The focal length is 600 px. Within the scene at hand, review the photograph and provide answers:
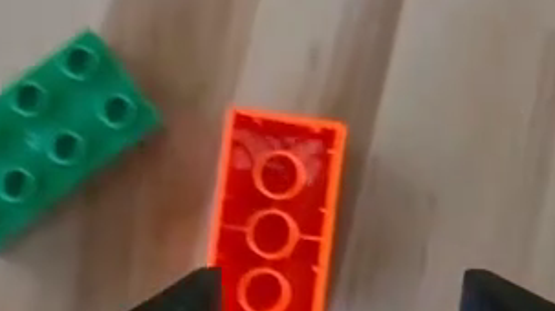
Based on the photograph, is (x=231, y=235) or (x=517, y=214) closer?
(x=231, y=235)

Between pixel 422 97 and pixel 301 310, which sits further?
pixel 422 97

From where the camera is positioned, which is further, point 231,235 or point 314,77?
point 314,77

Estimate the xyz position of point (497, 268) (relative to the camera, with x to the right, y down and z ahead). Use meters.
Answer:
(0.070, 0.036, 0.183)

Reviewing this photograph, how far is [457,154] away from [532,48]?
0.043 meters

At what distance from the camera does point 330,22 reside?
187 millimetres

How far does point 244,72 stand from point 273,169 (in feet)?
0.122

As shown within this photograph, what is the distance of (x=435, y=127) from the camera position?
18.6 cm

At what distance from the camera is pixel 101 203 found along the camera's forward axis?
0.585 ft

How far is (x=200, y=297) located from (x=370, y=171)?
0.104 metres

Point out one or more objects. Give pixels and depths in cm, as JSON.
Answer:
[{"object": "upturned red-orange brick", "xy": [275, 233], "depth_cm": 16.0}, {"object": "green brick", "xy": [28, 141], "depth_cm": 15.7}]

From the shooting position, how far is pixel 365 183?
0.183 m

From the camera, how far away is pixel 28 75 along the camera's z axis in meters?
0.160

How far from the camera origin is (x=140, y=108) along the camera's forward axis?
16.1 cm

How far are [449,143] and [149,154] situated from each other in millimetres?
93

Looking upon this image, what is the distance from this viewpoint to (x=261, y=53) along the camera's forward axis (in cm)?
18.5

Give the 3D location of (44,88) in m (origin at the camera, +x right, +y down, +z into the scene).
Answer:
(-0.060, -0.017, 0.158)

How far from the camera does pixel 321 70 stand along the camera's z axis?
0.186 m
